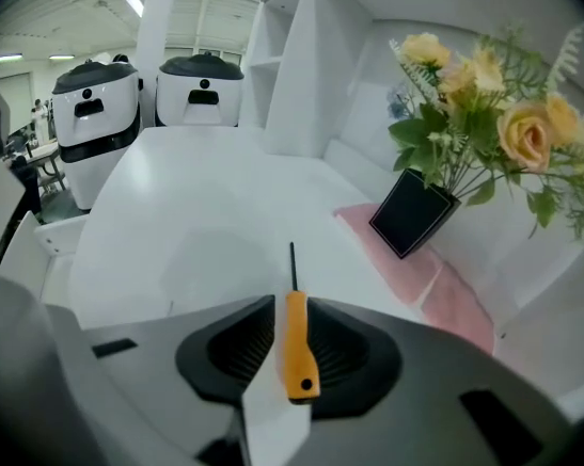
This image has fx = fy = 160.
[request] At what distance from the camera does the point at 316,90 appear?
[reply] 0.341 m
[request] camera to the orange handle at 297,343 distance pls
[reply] 0.132 m
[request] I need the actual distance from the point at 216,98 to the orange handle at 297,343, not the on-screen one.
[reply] 1.116 m
